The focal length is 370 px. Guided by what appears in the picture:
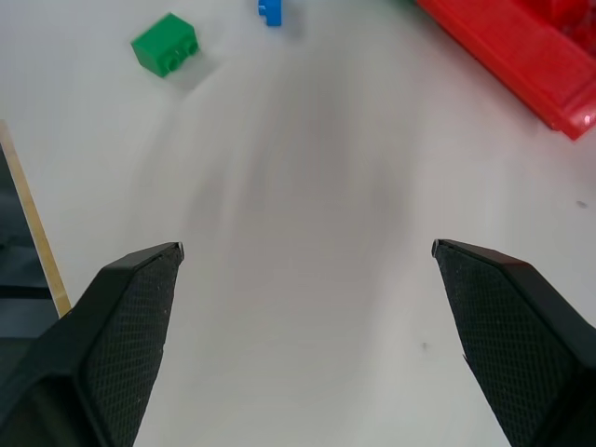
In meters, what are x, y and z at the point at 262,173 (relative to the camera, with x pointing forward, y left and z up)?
(0.190, 0.016, 0.025)

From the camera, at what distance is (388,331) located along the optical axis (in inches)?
6.19

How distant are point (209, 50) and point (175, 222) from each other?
0.114 meters

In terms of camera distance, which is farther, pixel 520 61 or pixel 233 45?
pixel 233 45

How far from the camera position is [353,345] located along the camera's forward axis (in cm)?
15.5

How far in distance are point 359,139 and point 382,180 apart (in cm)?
2.7

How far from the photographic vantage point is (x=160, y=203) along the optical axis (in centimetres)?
18.2

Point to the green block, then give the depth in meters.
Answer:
[165, 44], 0.202 meters

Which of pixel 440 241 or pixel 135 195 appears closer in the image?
pixel 440 241

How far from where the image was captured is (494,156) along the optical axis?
0.194 m

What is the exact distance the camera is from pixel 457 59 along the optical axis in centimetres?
22.2

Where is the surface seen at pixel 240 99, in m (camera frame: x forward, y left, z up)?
(0.210, 0.030, 0.070)

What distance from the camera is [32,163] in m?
0.191

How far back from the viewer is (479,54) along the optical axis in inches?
7.63

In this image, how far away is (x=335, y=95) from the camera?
0.692 ft

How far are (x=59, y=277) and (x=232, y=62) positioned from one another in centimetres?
15.0

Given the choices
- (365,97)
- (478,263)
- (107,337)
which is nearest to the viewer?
(107,337)

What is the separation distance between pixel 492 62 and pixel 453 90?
0.084 feet
